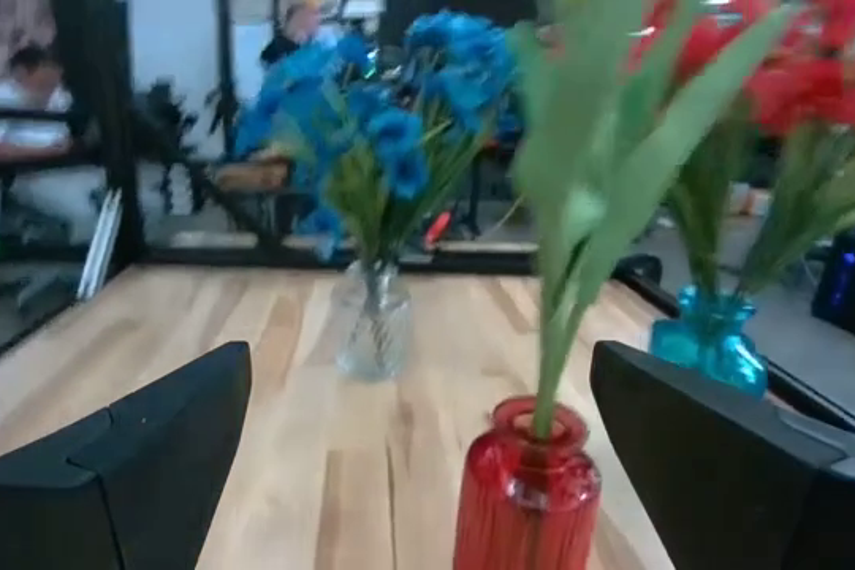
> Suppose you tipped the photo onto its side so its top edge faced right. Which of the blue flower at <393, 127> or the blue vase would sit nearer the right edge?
the blue flower
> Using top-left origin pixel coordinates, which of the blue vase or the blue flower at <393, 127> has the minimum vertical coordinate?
the blue flower
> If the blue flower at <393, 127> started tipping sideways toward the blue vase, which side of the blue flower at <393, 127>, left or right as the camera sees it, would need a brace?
right
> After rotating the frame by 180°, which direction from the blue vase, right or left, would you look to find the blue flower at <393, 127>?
right
